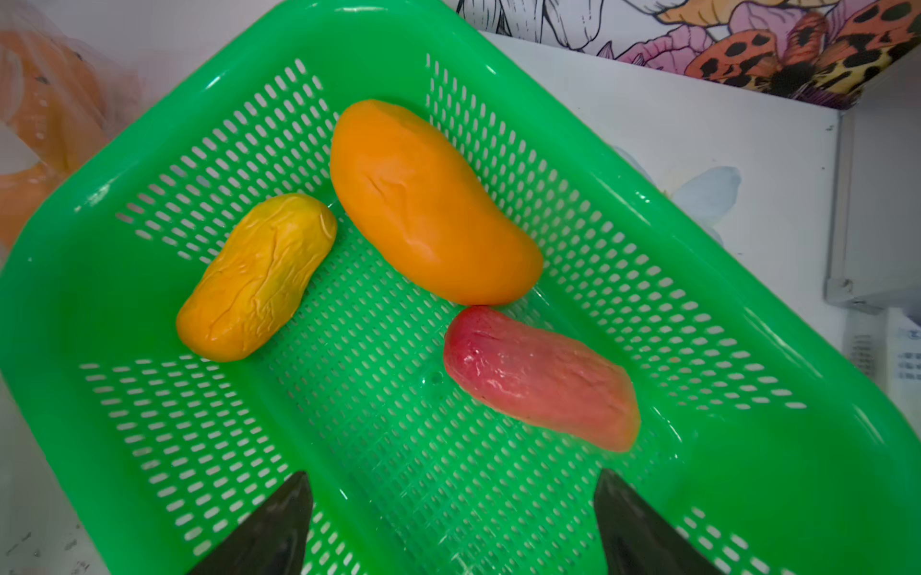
- the red mango at column 541, row 379 actual length (centimeters): 11.3
- longest extent of the large orange mango at column 428, row 204 (centimeters): 14.4
- the large orange mango at column 428, row 204 aperture needed (centimeters): 7.3
- nearer item, the smaller yellow mango at column 256, row 277 vs the green basket: green basket
- the large orange mango at column 428, row 204 distance from viewpoint (centimeters): 18.0
